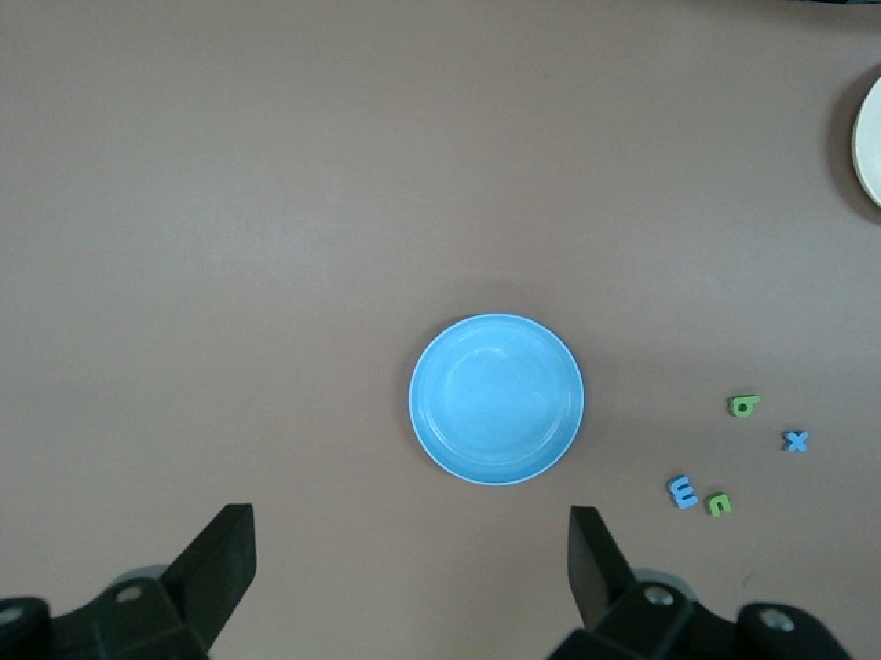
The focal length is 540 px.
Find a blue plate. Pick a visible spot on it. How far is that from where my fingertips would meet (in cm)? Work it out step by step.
Where the fingertips would meet: pixel (411, 537), depth ≈ 16.4 cm
Blue plate: pixel (497, 388), depth ≈ 62.7 cm
Forward = object depth - fingertip depth = 62.7 - 16.4 = 46.3 cm
Right of the fingertips ≈ 7.2 cm
Down from the fingertips ≈ -0.1 cm
Total distance = sqrt(forward^2 + right^2 + down^2) = sqrt(46.3^2 + 7.2^2 + (-0.1)^2) = 46.9 cm
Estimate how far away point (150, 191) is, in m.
0.612
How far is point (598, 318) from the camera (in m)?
0.628
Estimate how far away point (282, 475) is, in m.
0.642
